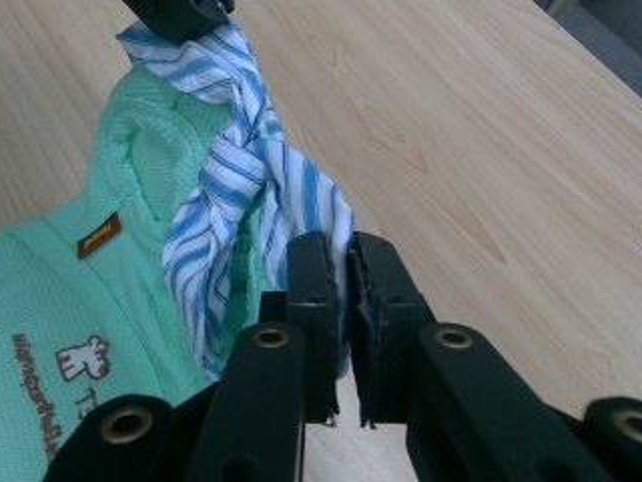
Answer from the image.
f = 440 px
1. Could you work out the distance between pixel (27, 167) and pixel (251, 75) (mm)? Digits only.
184
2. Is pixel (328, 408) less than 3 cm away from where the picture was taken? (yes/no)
no
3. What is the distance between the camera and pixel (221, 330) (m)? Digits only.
0.110
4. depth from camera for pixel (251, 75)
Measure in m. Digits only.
0.125
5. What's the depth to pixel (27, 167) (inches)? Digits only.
9.3
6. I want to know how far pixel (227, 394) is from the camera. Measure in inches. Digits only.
2.2
